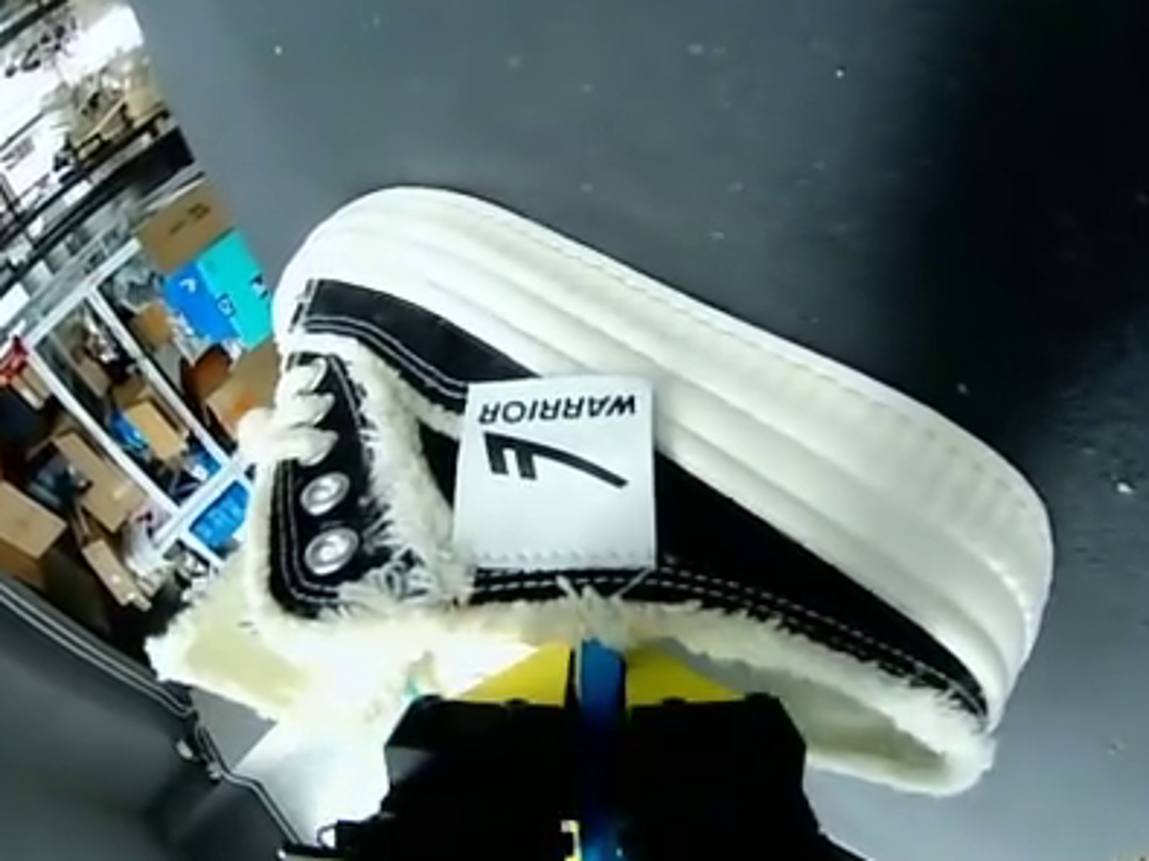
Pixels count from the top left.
> If the image were cropped to keep only x < width / 2, would the shoebox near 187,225 be cut out?
No
> Which is safer from a crop that removes the top part of the photo, the shoebox or the white tag near 557,458?
The white tag
